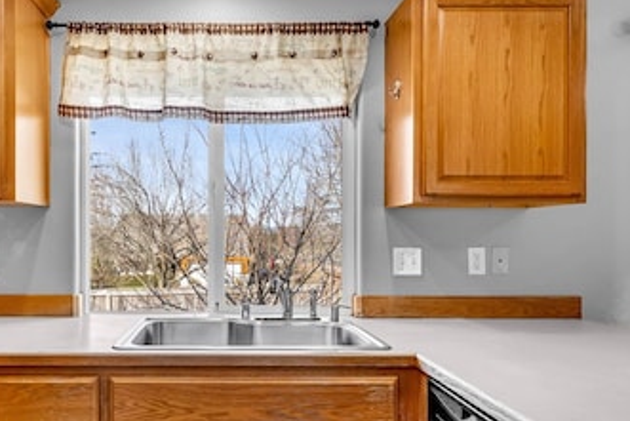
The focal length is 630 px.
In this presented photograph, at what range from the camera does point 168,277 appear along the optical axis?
2506mm

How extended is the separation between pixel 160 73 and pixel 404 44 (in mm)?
911

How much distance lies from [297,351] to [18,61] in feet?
4.47

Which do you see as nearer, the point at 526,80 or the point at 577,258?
the point at 526,80

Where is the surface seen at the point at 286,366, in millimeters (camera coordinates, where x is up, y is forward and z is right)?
(-436, 1734, -83)

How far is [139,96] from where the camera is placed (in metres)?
2.40

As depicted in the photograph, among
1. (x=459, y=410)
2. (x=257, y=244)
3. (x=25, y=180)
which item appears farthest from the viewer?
(x=257, y=244)

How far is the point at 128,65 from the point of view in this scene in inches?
94.2

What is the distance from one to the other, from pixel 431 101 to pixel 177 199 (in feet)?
3.41

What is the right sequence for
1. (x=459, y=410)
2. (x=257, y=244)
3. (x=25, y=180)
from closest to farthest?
(x=459, y=410) < (x=25, y=180) < (x=257, y=244)

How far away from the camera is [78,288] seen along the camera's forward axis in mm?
2399

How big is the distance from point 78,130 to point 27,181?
39 centimetres

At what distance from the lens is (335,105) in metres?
2.50

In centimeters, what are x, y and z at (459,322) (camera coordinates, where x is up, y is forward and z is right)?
(-42, 241, 52)

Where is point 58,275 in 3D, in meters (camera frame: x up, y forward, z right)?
(-0.26, 2.36, -1.02)

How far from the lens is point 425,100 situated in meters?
2.21

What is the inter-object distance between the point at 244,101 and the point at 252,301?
79 cm

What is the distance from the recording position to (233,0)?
2.51 metres

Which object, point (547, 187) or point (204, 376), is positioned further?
point (547, 187)

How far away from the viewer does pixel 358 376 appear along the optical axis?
1768 mm

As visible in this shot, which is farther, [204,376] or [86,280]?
[86,280]

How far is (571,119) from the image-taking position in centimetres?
225

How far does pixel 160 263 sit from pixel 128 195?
1.02 feet
